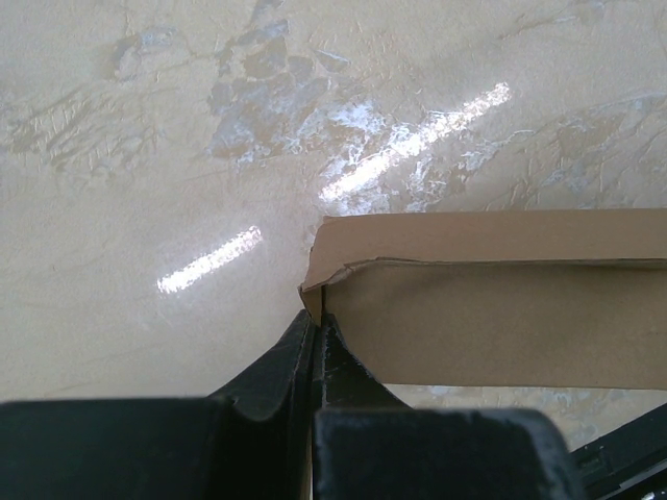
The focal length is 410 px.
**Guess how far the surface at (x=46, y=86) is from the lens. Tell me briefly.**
Maybe 9.9in.

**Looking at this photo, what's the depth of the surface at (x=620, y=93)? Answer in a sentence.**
The depth is 9.1in.

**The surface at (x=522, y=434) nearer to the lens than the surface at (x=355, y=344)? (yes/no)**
Yes.

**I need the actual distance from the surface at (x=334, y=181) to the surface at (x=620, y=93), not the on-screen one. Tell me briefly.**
About 6.8in, straight-line.

